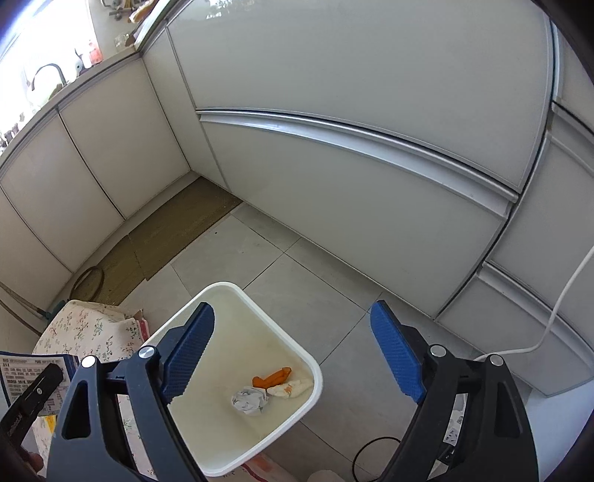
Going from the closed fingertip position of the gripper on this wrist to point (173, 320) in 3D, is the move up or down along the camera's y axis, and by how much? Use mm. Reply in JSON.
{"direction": "down", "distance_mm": 76}

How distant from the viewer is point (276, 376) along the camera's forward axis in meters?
0.428

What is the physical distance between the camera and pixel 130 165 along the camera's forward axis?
755 millimetres

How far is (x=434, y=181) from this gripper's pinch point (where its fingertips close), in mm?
212

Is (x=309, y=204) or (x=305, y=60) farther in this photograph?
(x=309, y=204)

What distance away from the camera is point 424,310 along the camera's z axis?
15.39 inches

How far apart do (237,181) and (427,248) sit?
557mm

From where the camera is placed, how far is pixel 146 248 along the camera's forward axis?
816 millimetres

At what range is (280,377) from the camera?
16.79 inches

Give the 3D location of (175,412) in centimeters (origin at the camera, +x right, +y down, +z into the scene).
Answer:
(-17.5, 25.0, 24.0)

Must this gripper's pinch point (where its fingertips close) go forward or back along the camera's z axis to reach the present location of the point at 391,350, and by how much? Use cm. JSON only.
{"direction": "back", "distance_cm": 4.7}

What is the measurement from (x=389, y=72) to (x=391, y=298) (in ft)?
1.616

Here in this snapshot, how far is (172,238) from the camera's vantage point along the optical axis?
2.690ft

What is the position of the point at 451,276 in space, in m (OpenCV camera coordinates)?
(0.241, 0.048, 0.283)

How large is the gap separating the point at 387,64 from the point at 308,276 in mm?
527

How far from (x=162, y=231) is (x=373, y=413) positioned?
3.187 ft

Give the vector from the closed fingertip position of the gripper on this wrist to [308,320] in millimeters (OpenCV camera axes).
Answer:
(38, 147, 405)

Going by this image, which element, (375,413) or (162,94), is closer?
(375,413)

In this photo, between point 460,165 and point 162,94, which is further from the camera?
point 162,94

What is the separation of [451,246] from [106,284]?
1137 millimetres

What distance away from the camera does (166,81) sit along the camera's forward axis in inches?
20.70

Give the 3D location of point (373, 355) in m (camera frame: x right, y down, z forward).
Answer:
(0.182, 0.248, 0.447)

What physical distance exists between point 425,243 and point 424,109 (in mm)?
189

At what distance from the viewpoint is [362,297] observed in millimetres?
544

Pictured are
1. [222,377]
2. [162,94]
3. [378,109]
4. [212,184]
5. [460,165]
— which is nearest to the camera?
[460,165]

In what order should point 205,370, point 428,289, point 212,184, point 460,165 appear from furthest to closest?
point 212,184 → point 205,370 → point 428,289 → point 460,165

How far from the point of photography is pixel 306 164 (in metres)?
0.378
